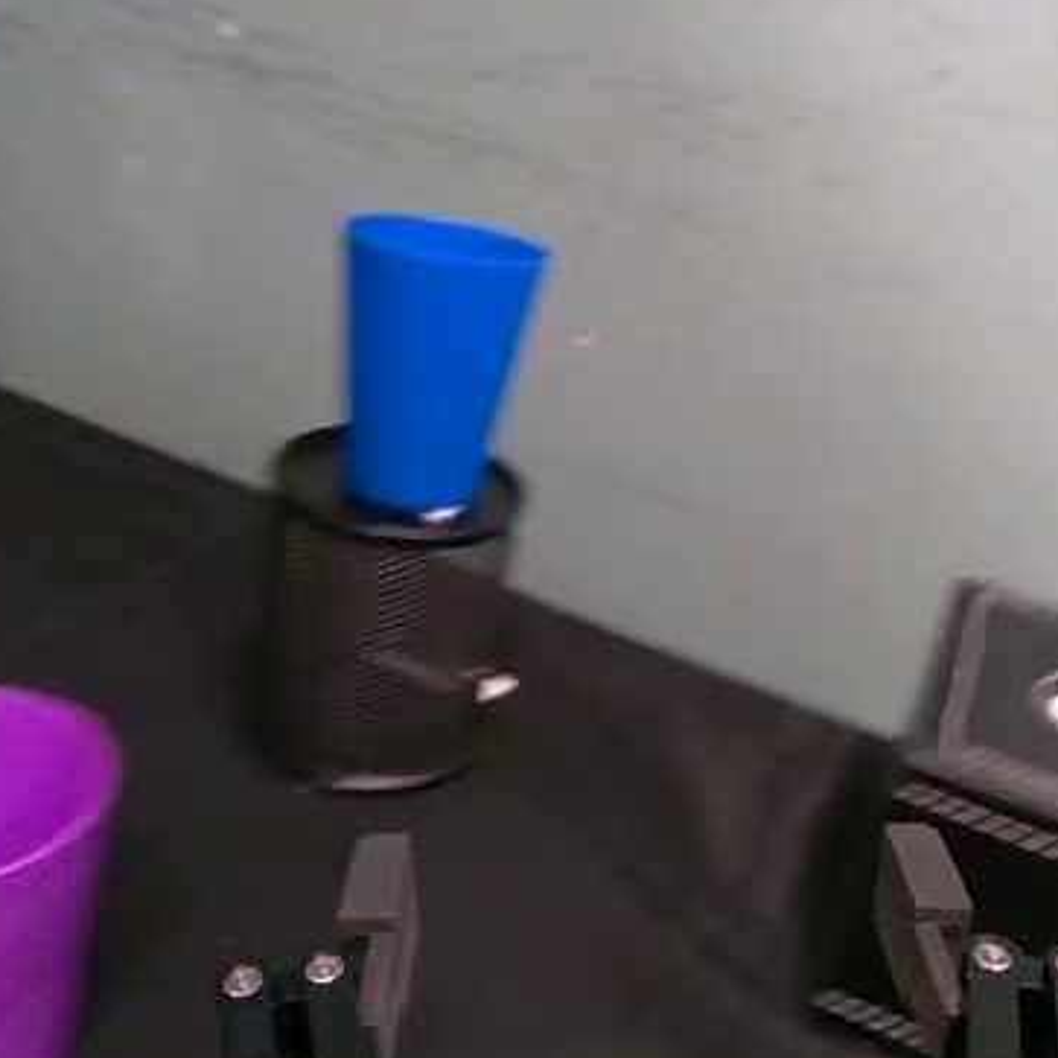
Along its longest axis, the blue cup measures 9 centimeters.
